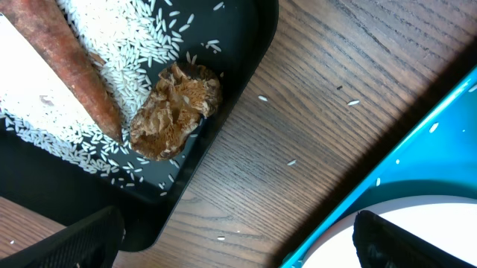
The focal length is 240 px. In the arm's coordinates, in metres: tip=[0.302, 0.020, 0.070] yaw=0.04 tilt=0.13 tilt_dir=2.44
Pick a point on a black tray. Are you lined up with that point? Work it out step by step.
Black tray: at (47, 184)
Where the gripper would land: (248, 142)
Offset right in the picture ≈ -0.144 m
Offset up in the picture ≈ -0.031 m
Picture right, in the arm's axes = (cos(yaw), sin(yaw)) = (cos(0.04), sin(0.04)) = (0.999, 0.040)
Picture up, in the arm's axes = (-sin(yaw), cos(yaw)) = (-0.040, 0.999)
Move = offset right * picture right + offset up * picture up = -0.144 * (0.999, 0.040) + (-0.031) * (-0.040, 0.999) = (-0.143, -0.037) m
Target = tip + move = (0.302, 0.020) + (-0.143, -0.037) = (0.159, -0.017) m
Distance to move = sqrt((-0.143)^2 + (-0.037)^2) = 0.148 m
Lined up (within 0.02 m)? 0.148 >= 0.02, so no
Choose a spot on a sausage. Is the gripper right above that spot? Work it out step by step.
Sausage: at (35, 17)
Where the gripper would land: (248, 142)
Offset right in the picture ≈ -0.113 m
Offset up in the picture ≈ 0.078 m
Picture right, in the arm's axes = (cos(yaw), sin(yaw)) = (cos(0.04), sin(0.04)) = (0.999, 0.040)
Picture up, in the arm's axes = (-sin(yaw), cos(yaw)) = (-0.040, 0.999)
Move = offset right * picture right + offset up * picture up = -0.113 * (0.999, 0.040) + 0.078 * (-0.040, 0.999) = (-0.116, 0.073) m
Target = tip + move = (0.302, 0.020) + (-0.116, 0.073) = (0.186, 0.093) m
Distance to move = sqrt((-0.116)^2 + 0.073^2) = 0.137 m
Lined up (within 0.02 m)? 0.137 >= 0.02, so no
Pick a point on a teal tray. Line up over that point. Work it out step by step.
Teal tray: at (428, 167)
Where the gripper would land: (248, 142)
Offset right in the picture ≈ 0.118 m
Offset up in the picture ≈ -0.010 m
Picture right, in the arm's axes = (cos(yaw), sin(yaw)) = (cos(0.04), sin(0.04)) = (0.999, 0.040)
Picture up, in the arm's axes = (-sin(yaw), cos(yaw)) = (-0.040, 0.999)
Move = offset right * picture right + offset up * picture up = 0.118 * (0.999, 0.040) + (-0.010) * (-0.040, 0.999) = (0.118, -0.005) m
Target = tip + move = (0.302, 0.020) + (0.118, -0.005) = (0.420, 0.015) m
Distance to move = sqrt(0.118^2 + (-0.005)^2) = 0.118 m
Lined up before the move (within 0.02 m)? 0.118 >= 0.02, so no
